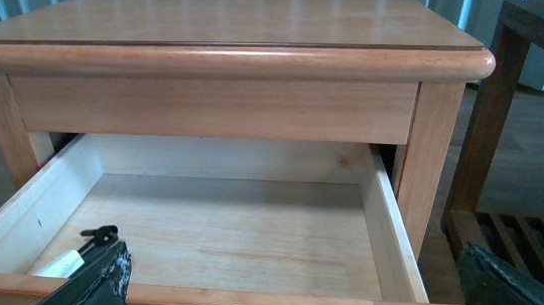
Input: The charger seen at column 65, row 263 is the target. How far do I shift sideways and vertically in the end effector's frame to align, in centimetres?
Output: 16.9 cm to the left and 17.5 cm down.
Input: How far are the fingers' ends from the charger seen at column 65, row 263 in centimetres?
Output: Roughly 29.9 cm.
